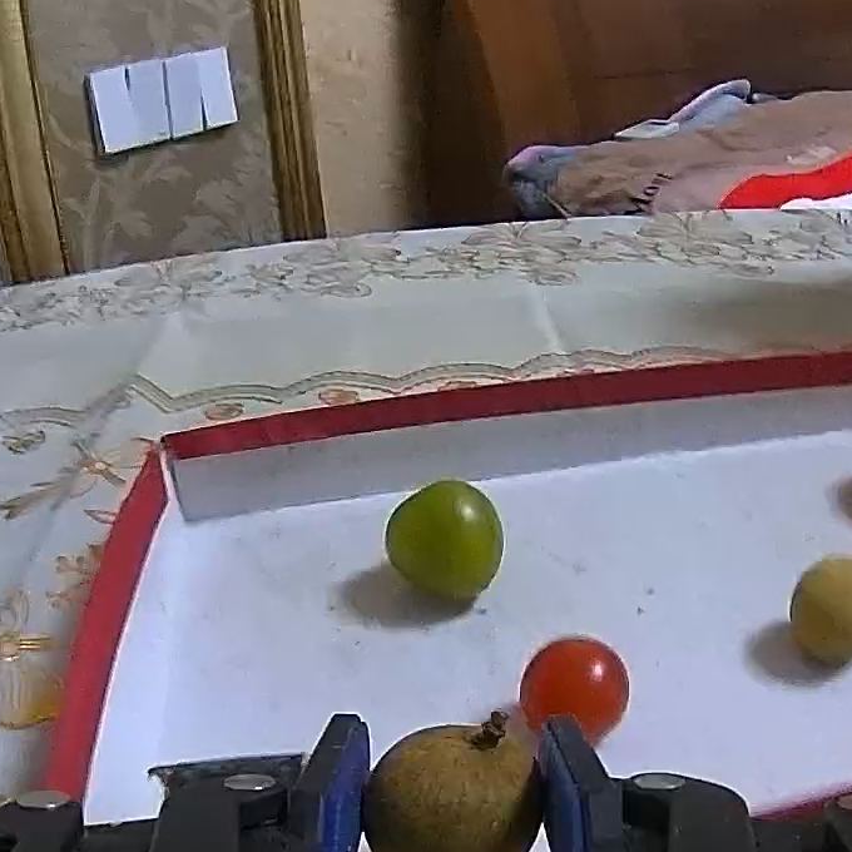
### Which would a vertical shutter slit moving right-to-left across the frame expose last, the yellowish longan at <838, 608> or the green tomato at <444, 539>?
the green tomato

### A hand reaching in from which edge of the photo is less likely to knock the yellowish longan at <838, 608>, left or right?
left

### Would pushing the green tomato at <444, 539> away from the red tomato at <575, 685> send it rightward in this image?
no

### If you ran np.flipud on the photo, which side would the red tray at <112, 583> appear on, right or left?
left

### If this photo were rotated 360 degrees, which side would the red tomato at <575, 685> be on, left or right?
right

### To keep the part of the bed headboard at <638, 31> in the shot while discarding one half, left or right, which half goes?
left

